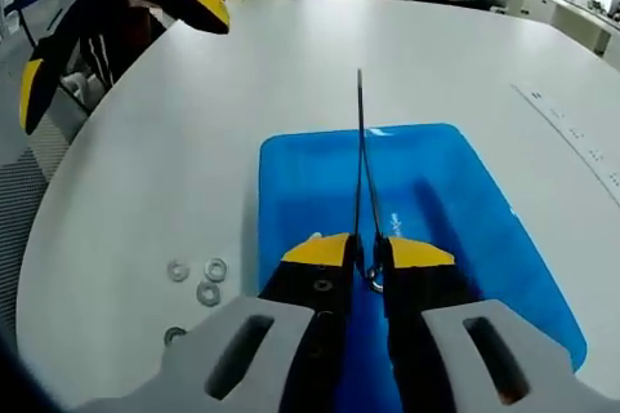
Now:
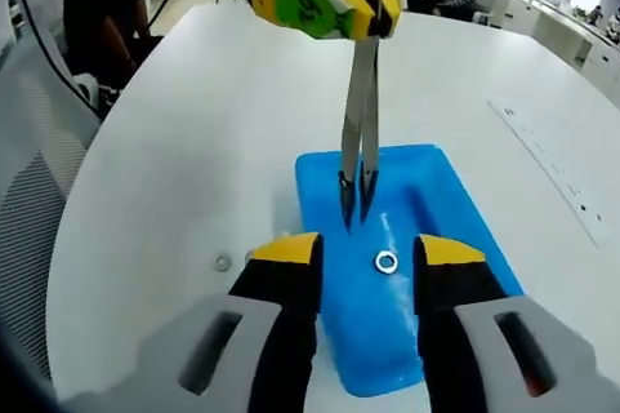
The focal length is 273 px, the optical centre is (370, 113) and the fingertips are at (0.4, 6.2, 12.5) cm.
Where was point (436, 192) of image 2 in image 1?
[456, 178]
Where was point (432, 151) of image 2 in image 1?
[448, 131]
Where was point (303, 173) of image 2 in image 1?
[275, 156]
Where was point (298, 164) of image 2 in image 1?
[268, 145]
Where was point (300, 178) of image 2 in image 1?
[266, 161]
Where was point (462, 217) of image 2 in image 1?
[488, 210]
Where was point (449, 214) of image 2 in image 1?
[472, 207]
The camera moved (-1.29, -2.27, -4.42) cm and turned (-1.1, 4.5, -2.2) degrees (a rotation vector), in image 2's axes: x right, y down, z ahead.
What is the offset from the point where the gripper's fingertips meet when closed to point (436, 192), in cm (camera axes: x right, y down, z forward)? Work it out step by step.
Match in image 1: (456, 178)
Lens distortion: too large to triangulate
Estimated depth ≈ 22.2 cm
Right of the camera ≈ 5.7 cm
Down from the camera ≈ 6.8 cm
From the fingertips = (right, down, depth) - fingertips = (5.7, 6.8, 22.2) - (0.4, 6.2, 12.5) = (5.3, 0.6, 9.7) cm
Is that point where the fingertips would close? no
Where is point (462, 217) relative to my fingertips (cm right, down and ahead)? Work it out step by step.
Match in image 1: (488, 210)
Lens distortion: too large to triangulate
Estimated depth ≈ 18.9 cm
Right of the camera ≈ 7.0 cm
Down from the camera ≈ 7.9 cm
From the fingertips = (right, down, depth) - fingertips = (7.0, 7.9, 18.9) - (0.4, 6.2, 12.5) = (6.6, 1.7, 6.4) cm
Is that point where the fingertips would close? no
